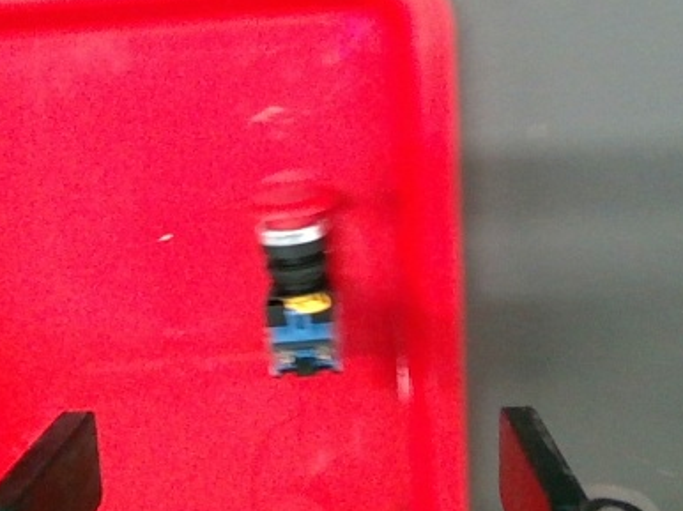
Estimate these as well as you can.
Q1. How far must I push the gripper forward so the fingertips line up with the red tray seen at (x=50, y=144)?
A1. 146 millimetres

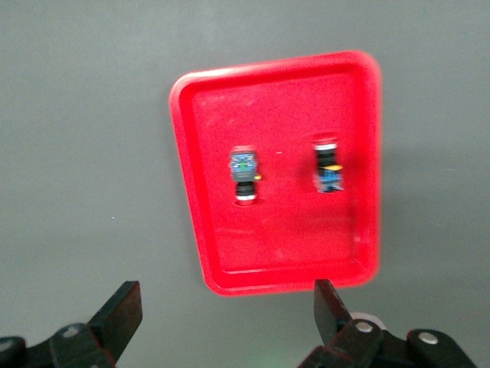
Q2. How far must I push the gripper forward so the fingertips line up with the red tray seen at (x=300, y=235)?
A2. 291 millimetres

